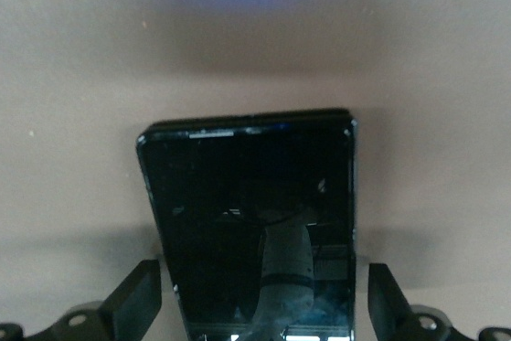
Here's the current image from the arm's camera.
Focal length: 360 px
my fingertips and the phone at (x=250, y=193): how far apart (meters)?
About 0.06 m.
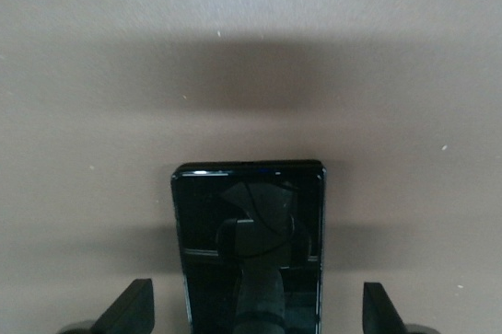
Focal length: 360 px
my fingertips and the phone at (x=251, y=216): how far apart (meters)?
About 0.03 m.
